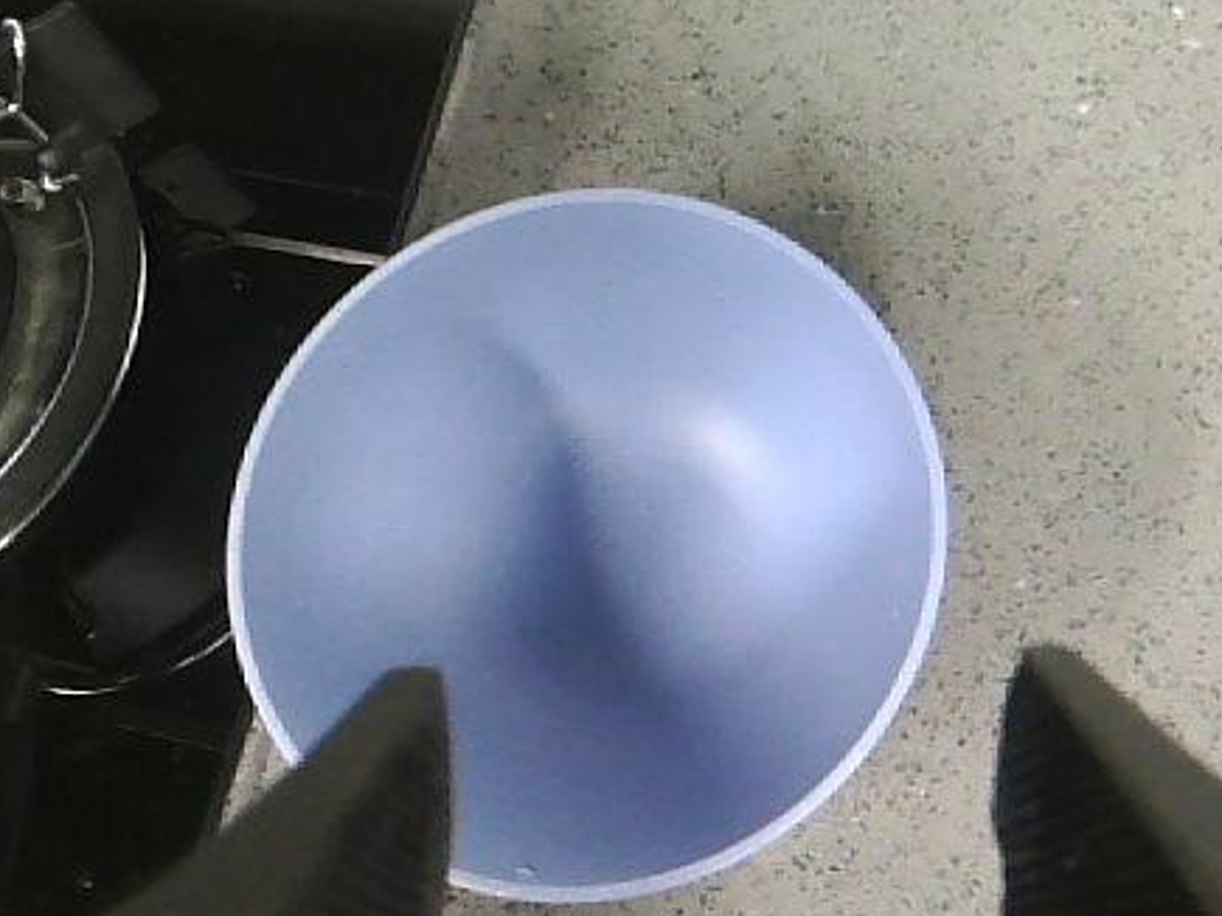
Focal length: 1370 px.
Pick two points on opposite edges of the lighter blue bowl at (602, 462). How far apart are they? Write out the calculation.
Actual span ≈ 14.8 cm
Edge pixels: (317, 331), (870, 746)
Apparent span = √((870 - 317)² + (746 - 331)²) = 691 px
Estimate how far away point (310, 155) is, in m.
0.398
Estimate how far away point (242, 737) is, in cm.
34.7
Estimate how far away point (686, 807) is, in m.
0.283
